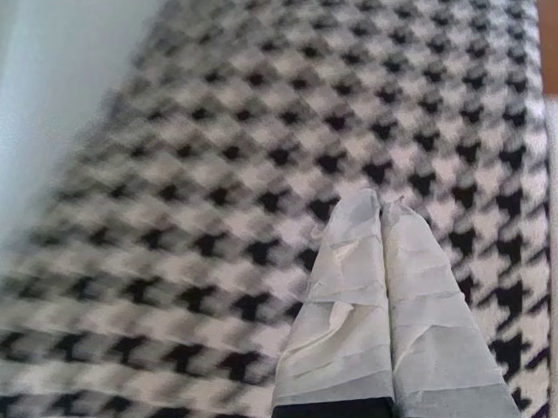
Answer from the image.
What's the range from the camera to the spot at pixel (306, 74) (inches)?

11.5

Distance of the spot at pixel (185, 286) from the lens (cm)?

23.6

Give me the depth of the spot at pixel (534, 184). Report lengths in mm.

252

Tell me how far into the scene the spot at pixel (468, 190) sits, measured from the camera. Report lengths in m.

0.255

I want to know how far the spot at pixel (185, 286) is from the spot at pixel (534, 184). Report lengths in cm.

16.4

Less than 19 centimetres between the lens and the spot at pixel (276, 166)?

no

